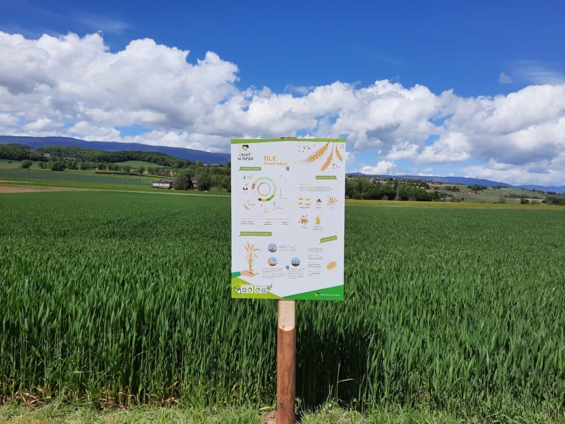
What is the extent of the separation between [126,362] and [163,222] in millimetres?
20759

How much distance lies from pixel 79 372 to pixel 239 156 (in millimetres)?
2819

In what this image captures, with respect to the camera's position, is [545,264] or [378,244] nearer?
[545,264]

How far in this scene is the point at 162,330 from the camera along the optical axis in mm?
4020

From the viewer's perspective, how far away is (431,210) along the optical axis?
2361 inches

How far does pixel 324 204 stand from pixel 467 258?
10.6 metres

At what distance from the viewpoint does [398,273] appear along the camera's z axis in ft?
28.6

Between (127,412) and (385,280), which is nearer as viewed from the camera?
(127,412)

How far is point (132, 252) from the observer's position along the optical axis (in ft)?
34.7

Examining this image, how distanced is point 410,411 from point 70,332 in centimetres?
363

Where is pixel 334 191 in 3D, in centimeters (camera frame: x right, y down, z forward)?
(47, -19, 345)

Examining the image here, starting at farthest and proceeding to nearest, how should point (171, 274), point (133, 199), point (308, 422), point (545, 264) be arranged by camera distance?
point (133, 199)
point (545, 264)
point (171, 274)
point (308, 422)

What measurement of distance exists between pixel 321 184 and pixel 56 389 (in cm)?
360

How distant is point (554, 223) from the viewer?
37375 mm

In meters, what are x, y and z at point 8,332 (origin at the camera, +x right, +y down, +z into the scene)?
(-2.98, 1.31, 4.12)

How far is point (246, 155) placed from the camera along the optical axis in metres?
3.52

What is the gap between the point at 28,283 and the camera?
18.3ft

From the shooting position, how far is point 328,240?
3490 millimetres

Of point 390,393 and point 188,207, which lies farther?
point 188,207

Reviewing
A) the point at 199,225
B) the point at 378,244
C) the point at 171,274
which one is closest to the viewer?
the point at 171,274

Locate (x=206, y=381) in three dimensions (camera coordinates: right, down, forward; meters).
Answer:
(-0.80, 1.78, 3.99)

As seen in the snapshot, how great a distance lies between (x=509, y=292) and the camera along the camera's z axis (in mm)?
7246

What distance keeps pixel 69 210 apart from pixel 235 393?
3036 cm
